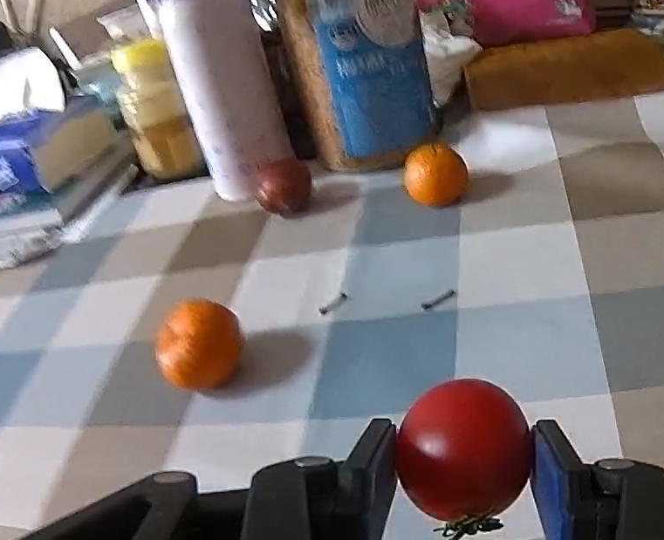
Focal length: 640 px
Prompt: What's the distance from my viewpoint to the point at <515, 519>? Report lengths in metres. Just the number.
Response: 0.206

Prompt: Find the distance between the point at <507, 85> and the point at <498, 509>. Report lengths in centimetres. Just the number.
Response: 40.7

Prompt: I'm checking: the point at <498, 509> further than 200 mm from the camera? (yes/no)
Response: No

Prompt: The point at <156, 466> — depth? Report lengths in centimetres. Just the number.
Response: 27.5

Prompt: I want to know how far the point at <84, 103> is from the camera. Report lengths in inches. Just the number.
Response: 22.3

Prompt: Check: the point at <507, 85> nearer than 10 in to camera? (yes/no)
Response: No

